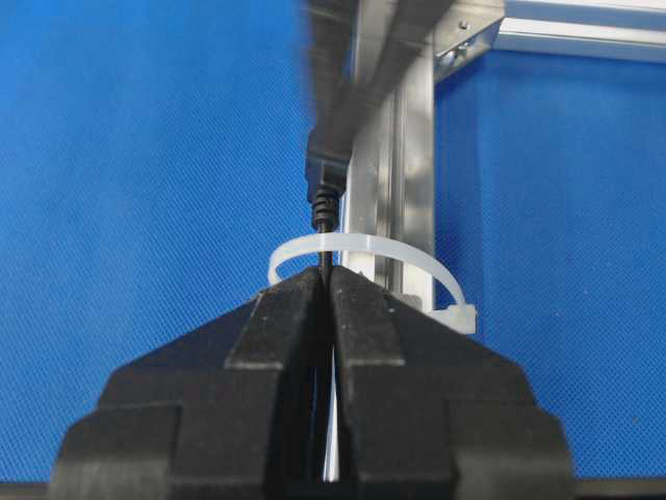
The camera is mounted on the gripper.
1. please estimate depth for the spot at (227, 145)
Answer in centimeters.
roughly 26.0 centimeters
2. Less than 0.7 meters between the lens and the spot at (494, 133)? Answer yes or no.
yes
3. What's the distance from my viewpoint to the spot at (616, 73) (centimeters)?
roughly 28.4 centimeters
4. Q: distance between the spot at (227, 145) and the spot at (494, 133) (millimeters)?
roughly 105 millimeters
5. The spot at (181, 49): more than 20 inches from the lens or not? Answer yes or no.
no
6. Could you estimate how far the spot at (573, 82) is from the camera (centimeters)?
roughly 28.0 centimeters
